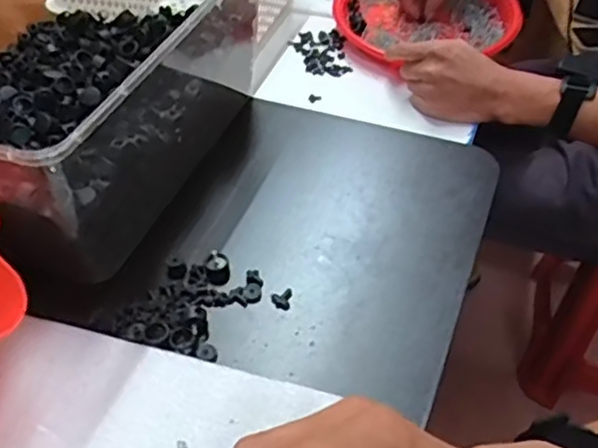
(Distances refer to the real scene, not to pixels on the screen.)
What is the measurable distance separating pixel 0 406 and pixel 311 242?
8.97 inches

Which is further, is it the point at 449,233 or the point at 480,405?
the point at 480,405

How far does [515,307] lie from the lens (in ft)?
4.902

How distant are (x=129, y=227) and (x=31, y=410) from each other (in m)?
0.129

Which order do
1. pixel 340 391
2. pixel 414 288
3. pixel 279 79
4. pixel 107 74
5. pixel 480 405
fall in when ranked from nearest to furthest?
pixel 340 391 < pixel 414 288 < pixel 107 74 < pixel 279 79 < pixel 480 405

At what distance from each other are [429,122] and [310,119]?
21.1cm

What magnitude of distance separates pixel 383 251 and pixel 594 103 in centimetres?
34.2

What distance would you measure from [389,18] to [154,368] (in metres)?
0.644

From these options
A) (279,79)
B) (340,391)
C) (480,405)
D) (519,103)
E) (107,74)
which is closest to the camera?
(340,391)

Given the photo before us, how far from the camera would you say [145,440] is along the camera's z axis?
38.1cm

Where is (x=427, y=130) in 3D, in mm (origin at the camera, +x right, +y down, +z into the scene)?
(152, -111, 771)

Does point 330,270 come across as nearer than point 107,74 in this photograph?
Yes

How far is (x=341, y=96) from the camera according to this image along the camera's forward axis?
31.40 inches

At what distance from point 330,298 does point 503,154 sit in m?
0.563

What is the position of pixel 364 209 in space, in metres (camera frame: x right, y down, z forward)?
(0.051, -0.011, 0.512)

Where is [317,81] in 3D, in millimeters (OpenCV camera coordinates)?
(23, -181, 826)

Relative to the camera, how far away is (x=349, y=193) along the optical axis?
1.708 feet

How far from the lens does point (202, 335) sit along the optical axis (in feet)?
1.433

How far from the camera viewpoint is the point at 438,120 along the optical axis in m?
0.757

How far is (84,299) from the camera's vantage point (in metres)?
0.449

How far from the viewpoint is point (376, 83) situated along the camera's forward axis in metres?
0.817

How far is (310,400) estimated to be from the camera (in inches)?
15.22

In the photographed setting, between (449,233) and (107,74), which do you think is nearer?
(449,233)
